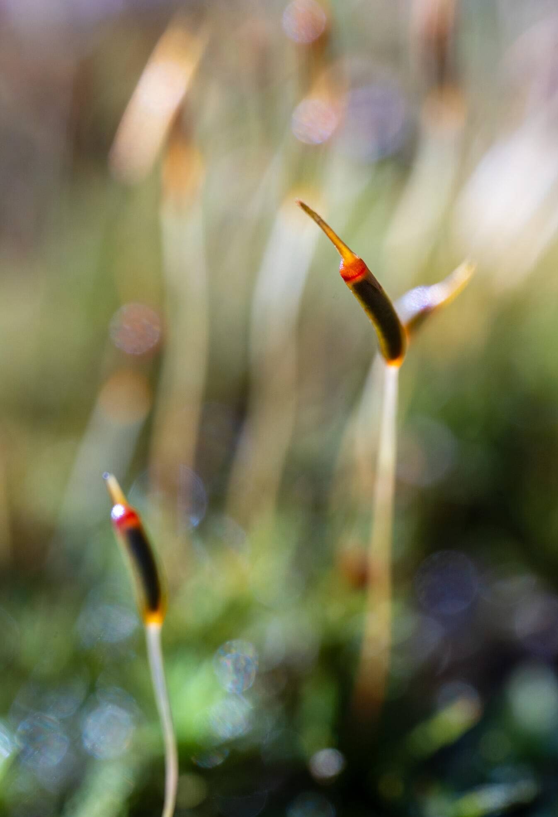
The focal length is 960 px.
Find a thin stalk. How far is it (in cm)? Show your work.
Position in the image: (381, 563)
Endpoints: (368, 717), (393, 367)
Span in the image = sqrt((393 - 368)^2 + (717 - 367)^2) = 351 px
Real span ≈ 1.1 cm
Distance from the camera = focal length * real span / span in the image = 960 * 1.1 / 351 = 3.0 cm
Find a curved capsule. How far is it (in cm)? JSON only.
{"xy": [367, 295], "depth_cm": 2.0}
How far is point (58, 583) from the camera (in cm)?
3.5
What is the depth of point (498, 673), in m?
0.030
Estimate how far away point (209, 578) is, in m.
0.033
